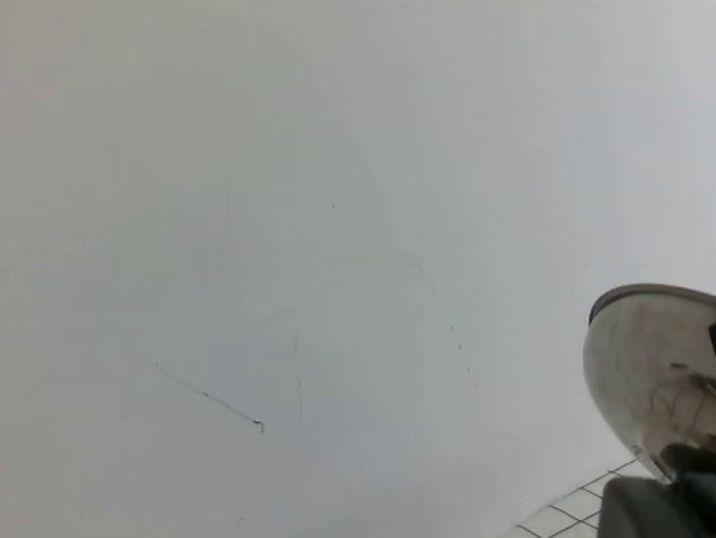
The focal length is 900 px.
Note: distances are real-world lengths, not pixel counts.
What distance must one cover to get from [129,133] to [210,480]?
24.4 cm

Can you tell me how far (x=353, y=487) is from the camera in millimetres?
697

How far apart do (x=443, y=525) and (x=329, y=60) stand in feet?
1.32

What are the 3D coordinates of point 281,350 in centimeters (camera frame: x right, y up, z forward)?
(-5.4, -5.8, 63.4)

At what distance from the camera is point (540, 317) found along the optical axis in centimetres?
78.9

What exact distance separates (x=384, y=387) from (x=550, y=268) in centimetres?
18.9

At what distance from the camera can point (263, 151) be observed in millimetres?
591

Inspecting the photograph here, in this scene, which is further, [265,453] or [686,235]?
[686,235]

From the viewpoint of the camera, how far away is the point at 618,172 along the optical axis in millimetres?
806

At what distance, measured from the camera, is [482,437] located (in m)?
0.78

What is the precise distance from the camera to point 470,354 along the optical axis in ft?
2.46

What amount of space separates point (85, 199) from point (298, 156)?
0.15 metres

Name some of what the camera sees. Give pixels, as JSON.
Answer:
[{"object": "shiny domed lid", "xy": [677, 384]}]

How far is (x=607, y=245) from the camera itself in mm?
818

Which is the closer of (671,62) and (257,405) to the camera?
(257,405)

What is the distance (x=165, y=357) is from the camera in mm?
580

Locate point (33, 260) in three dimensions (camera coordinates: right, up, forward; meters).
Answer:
(-0.190, 0.005, 0.523)
